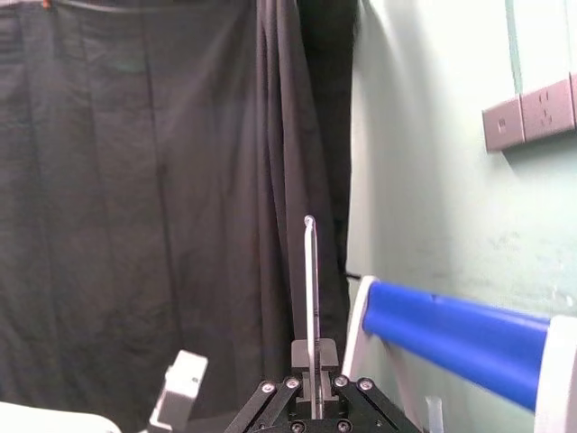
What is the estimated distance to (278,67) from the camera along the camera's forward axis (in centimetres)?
101.7

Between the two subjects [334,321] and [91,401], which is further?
[91,401]

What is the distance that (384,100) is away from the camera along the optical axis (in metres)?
1.132

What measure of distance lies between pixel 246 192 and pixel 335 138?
35.5 cm

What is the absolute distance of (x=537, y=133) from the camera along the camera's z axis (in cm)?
61.7

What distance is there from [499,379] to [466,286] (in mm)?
613

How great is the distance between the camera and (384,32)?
1106mm

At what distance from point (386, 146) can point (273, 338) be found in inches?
27.13

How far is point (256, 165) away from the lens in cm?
112.8

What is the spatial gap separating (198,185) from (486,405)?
0.996 meters

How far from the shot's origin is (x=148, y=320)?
3.739 ft

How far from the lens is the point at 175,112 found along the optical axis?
3.832 ft

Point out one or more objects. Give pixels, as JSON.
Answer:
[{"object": "thermometer", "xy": [311, 299]}]

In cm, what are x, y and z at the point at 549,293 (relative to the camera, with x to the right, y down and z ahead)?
(47.8, 13.3, 65.3)

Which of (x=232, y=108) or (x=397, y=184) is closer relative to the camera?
(x=397, y=184)

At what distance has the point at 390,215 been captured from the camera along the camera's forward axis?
3.771ft

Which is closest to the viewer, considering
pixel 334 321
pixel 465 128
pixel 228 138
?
pixel 465 128

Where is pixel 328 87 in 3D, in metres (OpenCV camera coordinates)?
(0.125, -0.461, 1.208)
